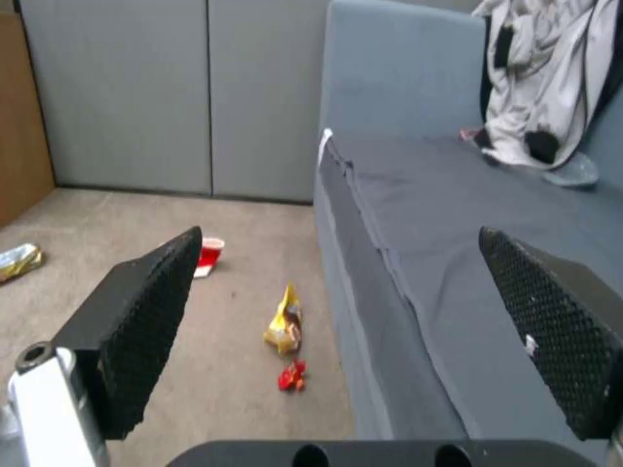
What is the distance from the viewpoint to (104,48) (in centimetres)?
104.1

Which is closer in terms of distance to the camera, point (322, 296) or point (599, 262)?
point (599, 262)

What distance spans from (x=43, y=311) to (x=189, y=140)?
2.065 feet

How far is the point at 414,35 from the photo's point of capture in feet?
3.208

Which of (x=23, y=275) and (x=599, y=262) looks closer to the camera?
(x=599, y=262)

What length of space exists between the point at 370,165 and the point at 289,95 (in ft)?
2.015

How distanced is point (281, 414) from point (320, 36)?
0.927m

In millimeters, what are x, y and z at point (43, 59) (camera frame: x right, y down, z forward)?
(-888, -433, 1034)

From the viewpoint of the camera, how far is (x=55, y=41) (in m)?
1.021

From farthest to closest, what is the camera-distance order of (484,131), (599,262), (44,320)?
(484,131) > (44,320) > (599,262)

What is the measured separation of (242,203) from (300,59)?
0.475 m

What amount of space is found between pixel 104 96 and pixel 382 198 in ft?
3.498

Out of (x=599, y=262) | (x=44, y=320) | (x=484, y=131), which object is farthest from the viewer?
(x=484, y=131)

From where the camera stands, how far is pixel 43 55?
1030mm

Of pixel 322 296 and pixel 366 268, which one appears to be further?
pixel 322 296

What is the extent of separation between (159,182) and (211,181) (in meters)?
0.199

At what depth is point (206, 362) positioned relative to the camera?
67.0 cm

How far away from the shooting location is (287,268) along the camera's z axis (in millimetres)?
981

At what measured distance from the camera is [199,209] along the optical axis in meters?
1.193

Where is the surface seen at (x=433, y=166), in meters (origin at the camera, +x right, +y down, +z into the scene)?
(0.274, -0.116, 0.714)

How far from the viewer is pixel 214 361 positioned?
2.217ft

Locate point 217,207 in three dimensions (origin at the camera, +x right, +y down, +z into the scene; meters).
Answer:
(-0.366, -0.077, 1.229)

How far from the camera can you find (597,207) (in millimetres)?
624
